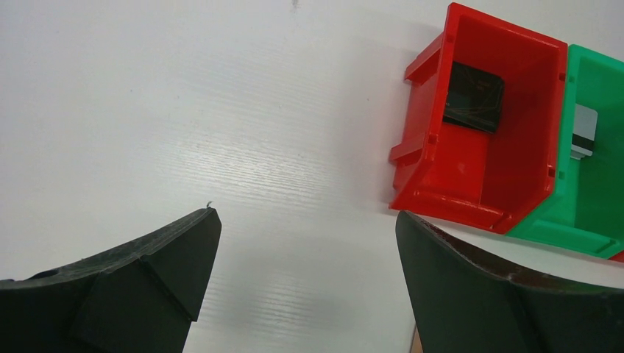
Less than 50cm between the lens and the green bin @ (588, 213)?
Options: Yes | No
Yes
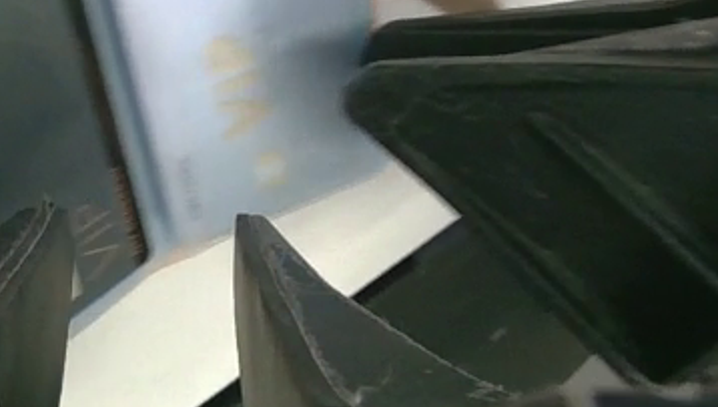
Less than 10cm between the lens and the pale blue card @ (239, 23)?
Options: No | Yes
No
